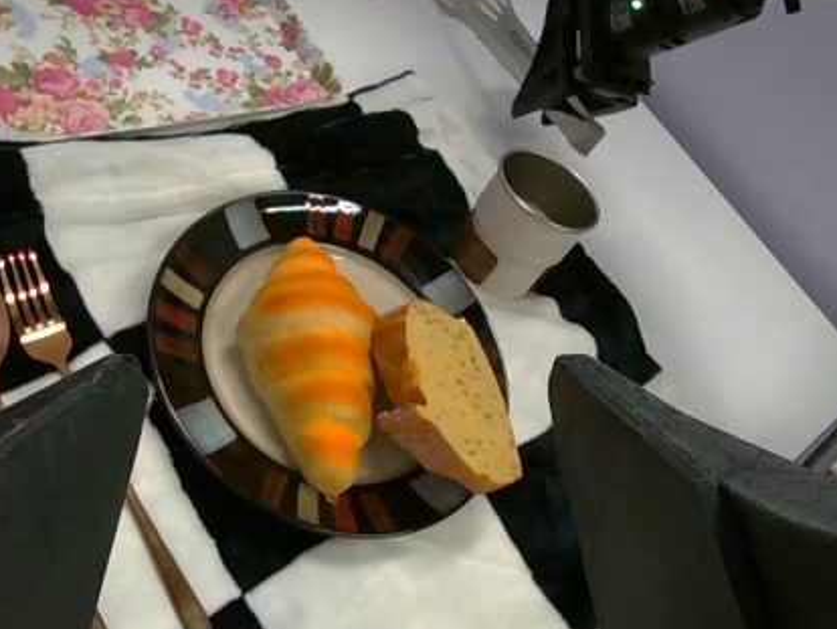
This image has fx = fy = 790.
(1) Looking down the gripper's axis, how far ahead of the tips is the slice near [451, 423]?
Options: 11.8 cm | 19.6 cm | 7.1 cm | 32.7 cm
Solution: 11.8 cm
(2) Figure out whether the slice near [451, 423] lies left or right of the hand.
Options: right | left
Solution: right
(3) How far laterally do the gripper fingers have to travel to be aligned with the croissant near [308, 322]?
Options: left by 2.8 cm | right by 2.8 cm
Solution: left by 2.8 cm
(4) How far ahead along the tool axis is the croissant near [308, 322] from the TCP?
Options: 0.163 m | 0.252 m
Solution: 0.163 m
